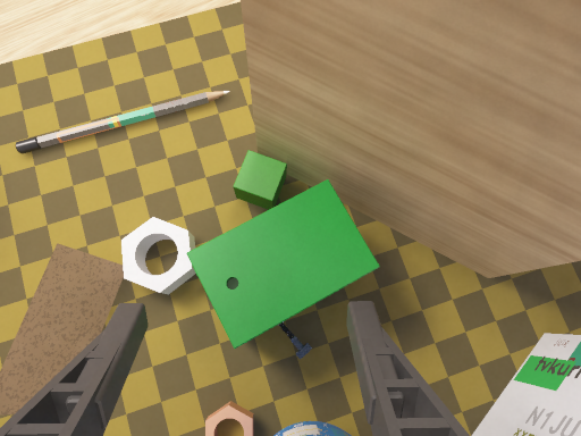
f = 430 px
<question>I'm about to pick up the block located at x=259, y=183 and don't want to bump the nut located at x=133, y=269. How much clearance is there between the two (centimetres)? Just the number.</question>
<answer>4</answer>
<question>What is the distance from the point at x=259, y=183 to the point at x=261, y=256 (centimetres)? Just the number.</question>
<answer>6</answer>
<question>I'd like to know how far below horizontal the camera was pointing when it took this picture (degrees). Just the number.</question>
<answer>77</answer>
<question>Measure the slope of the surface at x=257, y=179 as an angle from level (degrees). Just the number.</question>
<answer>0</answer>
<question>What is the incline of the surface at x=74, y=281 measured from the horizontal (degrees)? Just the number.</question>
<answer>64</answer>
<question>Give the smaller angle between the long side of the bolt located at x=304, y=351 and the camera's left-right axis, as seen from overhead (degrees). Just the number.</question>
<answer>49</answer>
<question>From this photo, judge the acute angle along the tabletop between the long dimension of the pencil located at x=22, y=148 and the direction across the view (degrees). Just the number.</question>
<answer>18</answer>
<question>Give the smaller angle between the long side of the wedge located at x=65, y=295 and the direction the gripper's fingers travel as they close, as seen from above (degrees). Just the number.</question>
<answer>72</answer>
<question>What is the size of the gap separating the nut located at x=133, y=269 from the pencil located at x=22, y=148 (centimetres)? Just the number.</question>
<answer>7</answer>
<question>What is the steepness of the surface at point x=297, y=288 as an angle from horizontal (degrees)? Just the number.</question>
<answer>0</answer>
